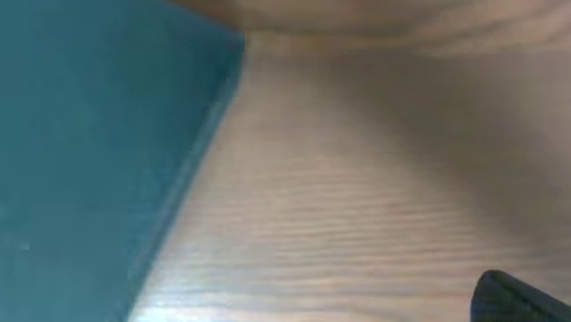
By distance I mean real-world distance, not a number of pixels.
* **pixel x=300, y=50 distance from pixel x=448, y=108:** 109 mm.
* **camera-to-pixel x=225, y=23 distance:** 342 mm.
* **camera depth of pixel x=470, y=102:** 361 mm.
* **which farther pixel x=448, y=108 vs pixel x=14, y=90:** Pixel x=448, y=108.
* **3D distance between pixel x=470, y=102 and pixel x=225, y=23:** 178 mm.
